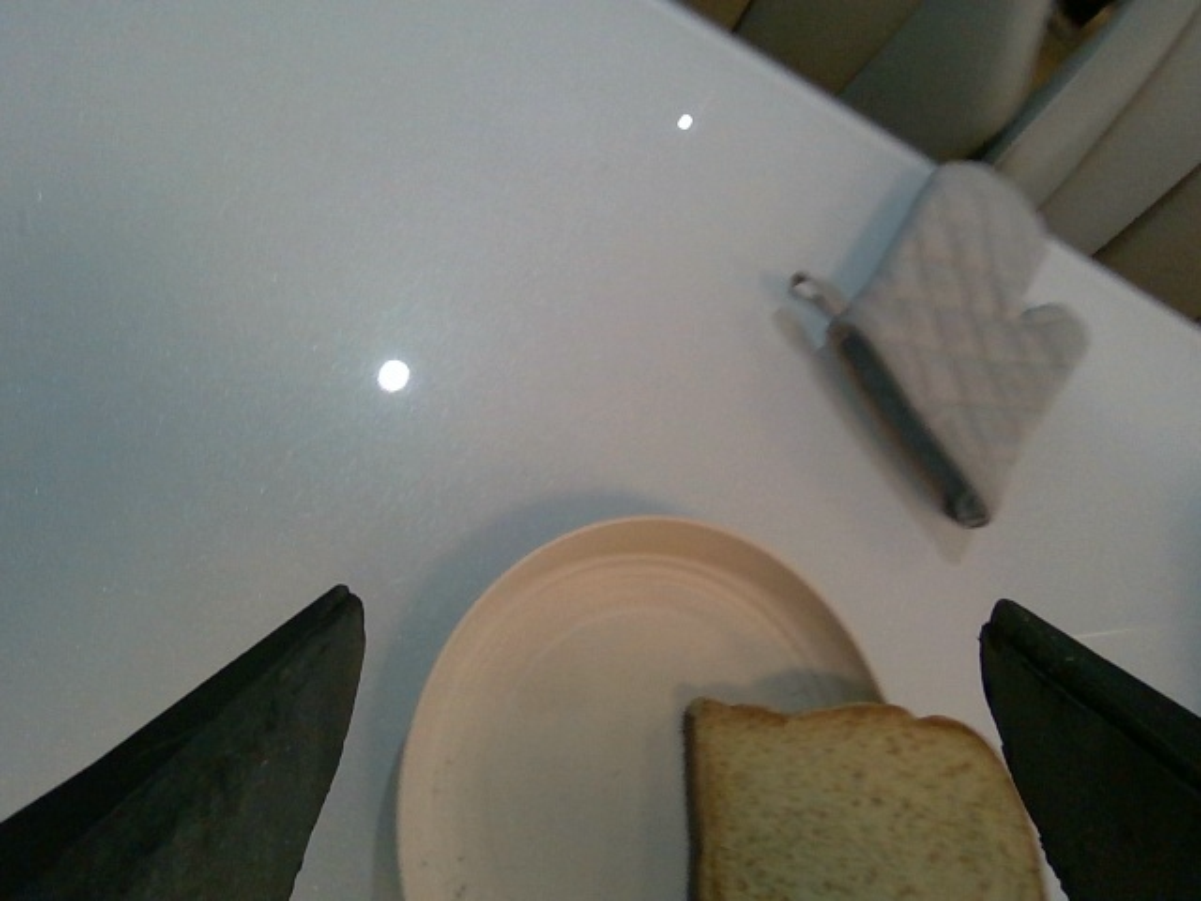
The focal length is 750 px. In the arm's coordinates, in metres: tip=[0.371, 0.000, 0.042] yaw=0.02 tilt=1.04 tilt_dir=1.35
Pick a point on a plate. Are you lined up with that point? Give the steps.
Plate: at (563, 676)
Where the gripper would land if lowered straight down: (411, 747)
Error right in the picture ≈ 0.061 m
Error up in the picture ≈ 0.032 m
Picture right, in the arm's axes = (cos(yaw), sin(yaw)) = (cos(0.02), sin(0.02)) = (1.000, 0.020)
Picture up, in the arm's axes = (-sin(yaw), cos(yaw)) = (-0.020, 1.000)
Move = error right × picture right + error up × picture up = 0.061 × (1.000, 0.020) + 0.032 × (-0.020, 1.000) = (0.060, 0.033) m
Target = tip + move = (0.371, 0.000) + (0.060, 0.033) = (0.431, 0.033) m
Length of the move = √(0.060² + 0.033²) = 0.068 m
Lined up (within 0.02 m)? 0.068 ≥ 0.02, so no
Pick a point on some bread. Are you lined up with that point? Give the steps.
Bread: at (856, 809)
Where the gripper would land if lowered straight down: (411, 747)
Error right in the picture ≈ 0.167 m
Error up in the picture ≈ -0.015 m
Picture right, in the arm's axes = (cos(yaw), sin(yaw)) = (cos(0.02), sin(0.02)) = (1.000, 0.020)
Picture up, in the arm's axes = (-sin(yaw), cos(yaw)) = (-0.020, 1.000)
Move = error right × picture right + error up × picture up = 0.167 × (1.000, 0.020) + (-0.015) × (-0.020, 1.000) = (0.167, -0.012) m
Target = tip + move = (0.371, 0.000) + (0.167, -0.012) = (0.538, -0.012) m
Length of the move = √(0.167² + (-0.012)²) = 0.167 m
Lined up (within 0.02 m)? 0.167 ≥ 0.02, so no
